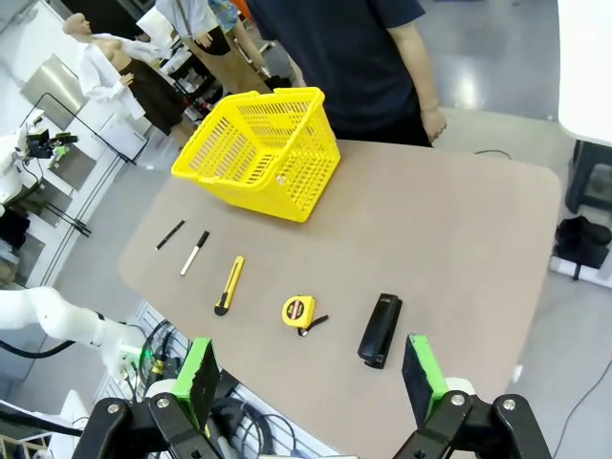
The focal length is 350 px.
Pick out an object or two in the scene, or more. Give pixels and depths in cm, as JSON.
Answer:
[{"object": "tape measure", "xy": [298, 310], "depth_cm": 63.5}]

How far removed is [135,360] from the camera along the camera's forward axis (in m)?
0.976

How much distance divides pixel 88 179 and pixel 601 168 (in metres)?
4.822

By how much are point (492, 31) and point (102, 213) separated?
14.260ft

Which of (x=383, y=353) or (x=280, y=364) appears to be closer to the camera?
(x=383, y=353)

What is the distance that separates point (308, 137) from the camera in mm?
654

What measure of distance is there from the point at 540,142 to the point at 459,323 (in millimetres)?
1543

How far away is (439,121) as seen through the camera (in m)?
0.937

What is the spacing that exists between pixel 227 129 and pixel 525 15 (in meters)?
2.689

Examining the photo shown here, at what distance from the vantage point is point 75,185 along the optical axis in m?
3.592

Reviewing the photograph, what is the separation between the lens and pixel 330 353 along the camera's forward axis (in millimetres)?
583

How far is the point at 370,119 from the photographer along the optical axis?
36.40 inches

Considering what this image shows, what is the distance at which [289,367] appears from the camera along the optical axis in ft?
1.992

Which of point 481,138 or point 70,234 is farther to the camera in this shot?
point 70,234

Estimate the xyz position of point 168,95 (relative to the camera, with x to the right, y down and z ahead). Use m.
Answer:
(-0.949, -0.988, 2.143)

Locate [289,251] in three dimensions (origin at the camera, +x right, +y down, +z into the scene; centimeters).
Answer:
(-3.6, 3.0, 74.2)

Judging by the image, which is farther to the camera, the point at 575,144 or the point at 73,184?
the point at 73,184

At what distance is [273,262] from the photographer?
0.751 m
